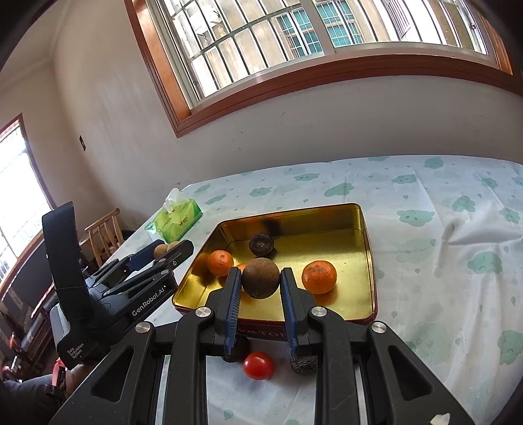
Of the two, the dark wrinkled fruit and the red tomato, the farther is the dark wrinkled fruit.
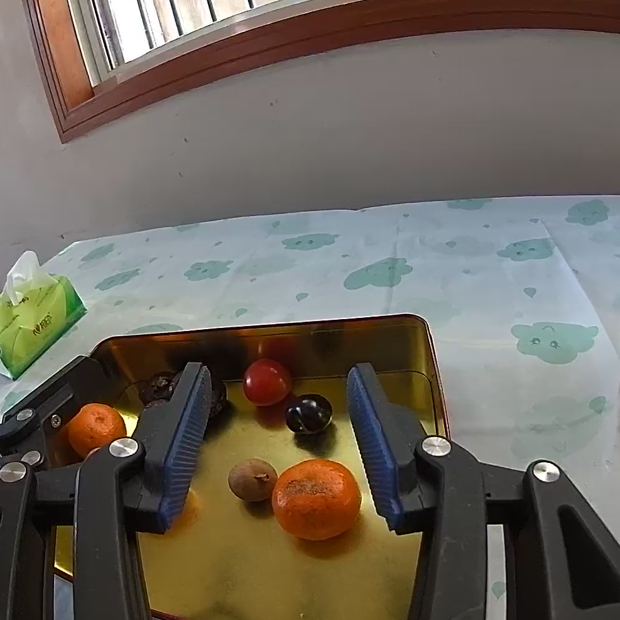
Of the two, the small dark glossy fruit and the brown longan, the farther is the small dark glossy fruit.
